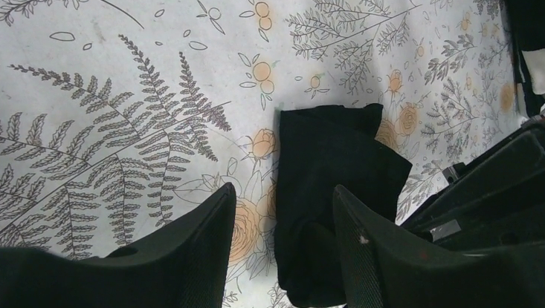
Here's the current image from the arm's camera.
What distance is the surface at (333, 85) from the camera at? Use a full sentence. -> The z-distance from the camera to the surface at (333, 85) is 22.7 centimetres.
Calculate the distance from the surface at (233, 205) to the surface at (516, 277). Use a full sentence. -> The surface at (233, 205) and the surface at (516, 277) sit about 11.7 centimetres from each other.
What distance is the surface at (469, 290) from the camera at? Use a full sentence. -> The surface at (469, 290) has a depth from the camera of 4.2 centimetres.
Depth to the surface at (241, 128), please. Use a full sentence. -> Along the camera's viewing axis, the surface at (241, 128) is 19.0 centimetres out.
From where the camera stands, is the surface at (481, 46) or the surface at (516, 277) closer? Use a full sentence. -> In the comparison between the surface at (481, 46) and the surface at (516, 277), the closer to the camera is the surface at (516, 277).
